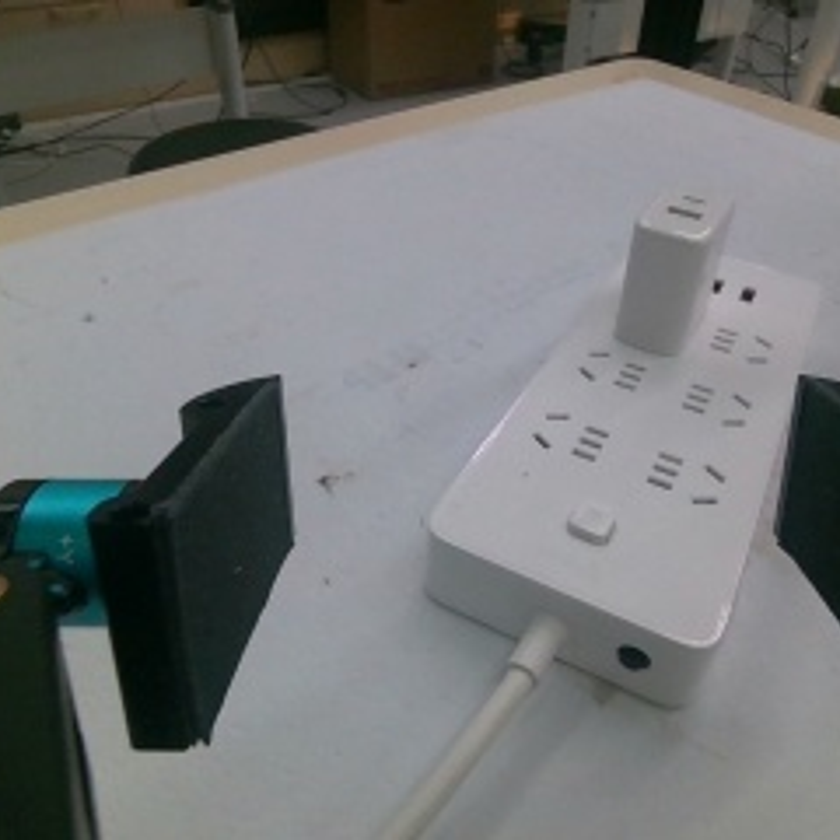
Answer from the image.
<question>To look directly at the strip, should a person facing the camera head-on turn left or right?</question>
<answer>left</answer>
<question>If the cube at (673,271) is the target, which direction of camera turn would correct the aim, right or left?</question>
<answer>right</answer>
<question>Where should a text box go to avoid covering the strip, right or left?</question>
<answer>left</answer>
